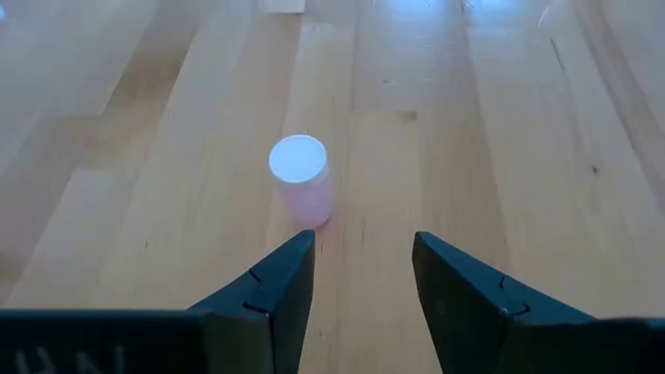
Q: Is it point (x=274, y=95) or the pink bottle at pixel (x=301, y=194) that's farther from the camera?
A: Of point (x=274, y=95) and the pink bottle at pixel (x=301, y=194), the one farther from the camera is point (x=274, y=95).
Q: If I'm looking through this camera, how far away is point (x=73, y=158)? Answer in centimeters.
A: The depth at point (x=73, y=158) is 23.6 cm.
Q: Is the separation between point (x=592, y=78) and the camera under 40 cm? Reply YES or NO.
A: YES
